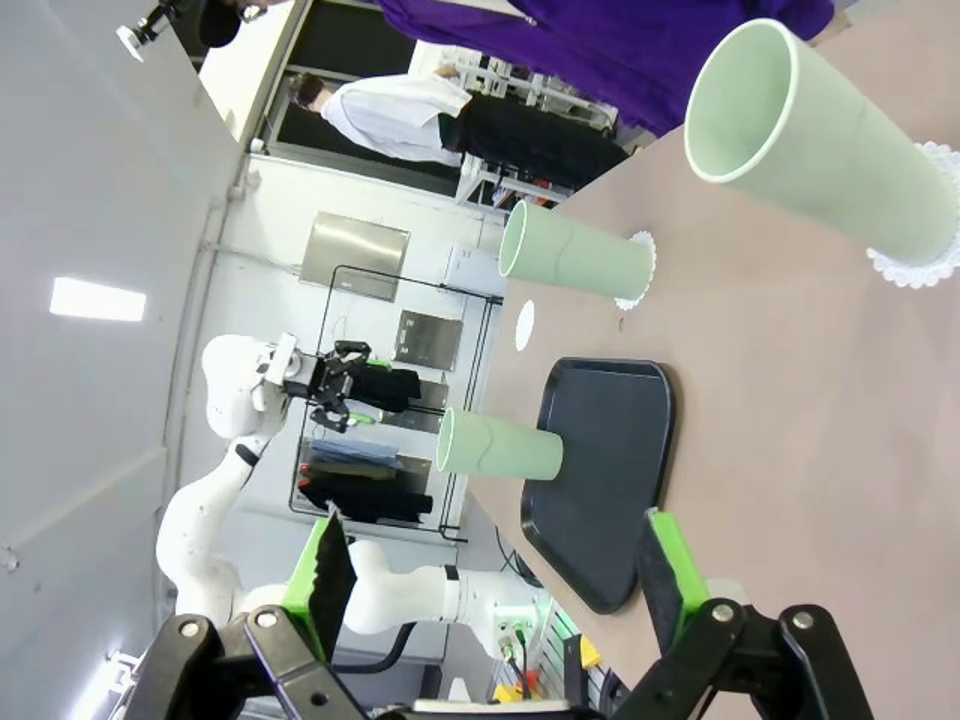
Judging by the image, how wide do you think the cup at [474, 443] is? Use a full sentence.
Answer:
Width-wise, the cup at [474, 443] comes in at 70 mm.
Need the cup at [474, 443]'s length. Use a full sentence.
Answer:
The longest visible dimension of the cup at [474, 443] is 168 mm.
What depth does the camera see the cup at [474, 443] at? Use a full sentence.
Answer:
The range from the camera to the cup at [474, 443] is 679 mm.
